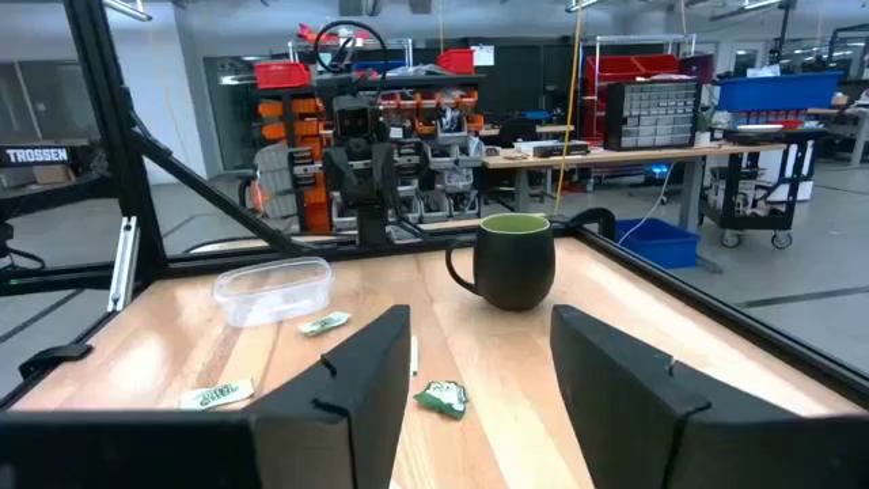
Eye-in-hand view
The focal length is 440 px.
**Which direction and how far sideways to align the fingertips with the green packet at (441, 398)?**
0.5 cm left.

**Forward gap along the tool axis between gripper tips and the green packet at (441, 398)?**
21.2 cm.

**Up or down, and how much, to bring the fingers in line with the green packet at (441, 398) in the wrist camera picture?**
20.1 cm down.

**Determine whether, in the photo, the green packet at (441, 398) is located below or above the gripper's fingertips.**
Below.

